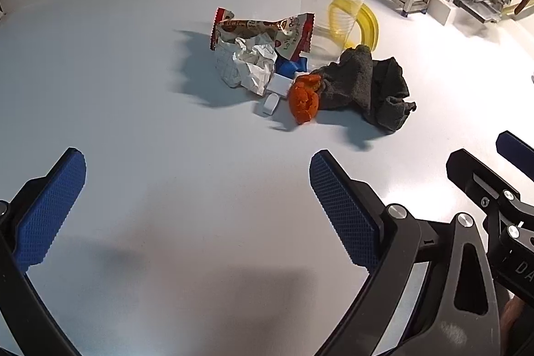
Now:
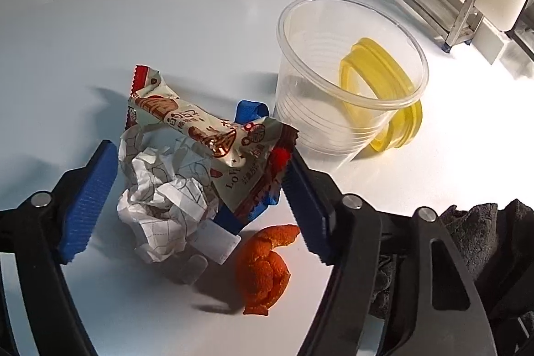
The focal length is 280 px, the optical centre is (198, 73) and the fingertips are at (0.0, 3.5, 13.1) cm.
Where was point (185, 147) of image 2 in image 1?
[258, 37]
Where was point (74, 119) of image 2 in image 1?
[169, 46]
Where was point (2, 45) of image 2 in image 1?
[82, 13]
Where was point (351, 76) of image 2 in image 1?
[335, 12]
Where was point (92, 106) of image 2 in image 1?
[180, 39]
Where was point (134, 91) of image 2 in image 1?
[216, 21]
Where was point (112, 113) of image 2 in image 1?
[196, 41]
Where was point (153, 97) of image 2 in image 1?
[231, 21]
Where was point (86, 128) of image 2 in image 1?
[182, 49]
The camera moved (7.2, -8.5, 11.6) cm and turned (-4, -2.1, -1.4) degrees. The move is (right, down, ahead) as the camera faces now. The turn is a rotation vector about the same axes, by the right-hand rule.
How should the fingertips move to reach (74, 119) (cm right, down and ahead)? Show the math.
Same point in image 1: (169, 46)
Lens distortion: too large to triangulate
Depth: about 18.9 cm
Right of the camera: about -9.1 cm
Down from the camera: about 3.4 cm
From the fingertips = (right, down, depth) - fingertips = (-9.1, 3.4, 18.9) - (0.0, 3.5, 13.1) = (-9.1, -0.1, 5.8) cm
Between the fingers? no
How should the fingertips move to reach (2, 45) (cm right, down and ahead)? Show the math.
Same point in image 1: (82, 13)
Lens distortion: too large to triangulate
Depth: about 25.8 cm
Right of the camera: about -22.0 cm
Down from the camera: about -3.1 cm
From the fingertips = (right, down, depth) - fingertips = (-22.0, -3.1, 25.8) - (0.0, 3.5, 13.1) = (-22.0, -6.6, 12.7) cm
Between the fingers? no
